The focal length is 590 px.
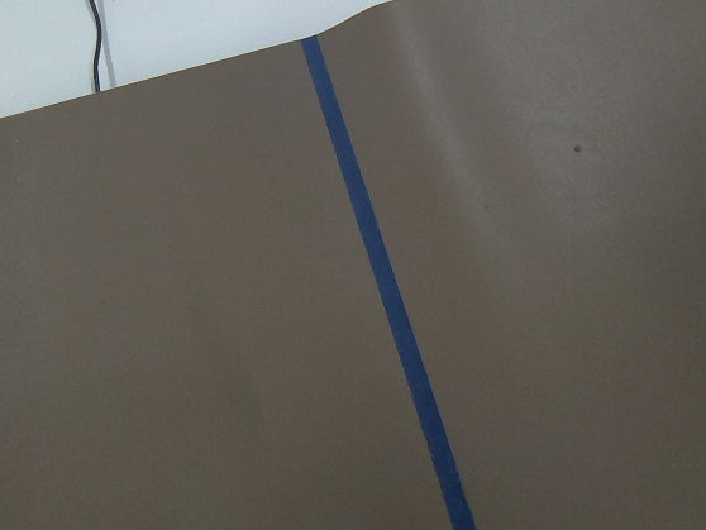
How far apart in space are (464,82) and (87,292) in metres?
0.240

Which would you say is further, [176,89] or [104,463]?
[176,89]

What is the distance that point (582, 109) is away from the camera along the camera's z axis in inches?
13.08

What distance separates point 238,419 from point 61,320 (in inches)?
4.33

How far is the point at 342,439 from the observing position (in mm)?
284

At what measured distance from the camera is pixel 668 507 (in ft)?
0.886

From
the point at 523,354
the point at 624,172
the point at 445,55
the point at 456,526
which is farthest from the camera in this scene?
the point at 445,55

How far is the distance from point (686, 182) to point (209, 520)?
297 millimetres

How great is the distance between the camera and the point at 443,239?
12.26 inches

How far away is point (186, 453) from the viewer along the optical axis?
28.5cm

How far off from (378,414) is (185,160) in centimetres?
17.7

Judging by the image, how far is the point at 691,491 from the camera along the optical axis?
0.272 m

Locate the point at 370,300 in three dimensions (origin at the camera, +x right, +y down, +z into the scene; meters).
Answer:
(0.009, 0.018, 0.304)

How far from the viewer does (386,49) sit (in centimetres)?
34.5

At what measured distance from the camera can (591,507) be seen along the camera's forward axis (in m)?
0.271

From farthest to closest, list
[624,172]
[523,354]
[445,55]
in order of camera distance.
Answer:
1. [445,55]
2. [624,172]
3. [523,354]

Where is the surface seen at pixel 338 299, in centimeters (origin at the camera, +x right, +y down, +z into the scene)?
(-0.8, 1.8, 30.5)

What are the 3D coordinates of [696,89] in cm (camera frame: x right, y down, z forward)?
(19.3, -9.9, 33.3)

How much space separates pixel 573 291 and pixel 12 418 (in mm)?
291

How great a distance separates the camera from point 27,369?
0.300 metres

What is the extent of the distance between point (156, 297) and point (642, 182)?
26.6 centimetres

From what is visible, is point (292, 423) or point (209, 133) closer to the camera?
point (292, 423)
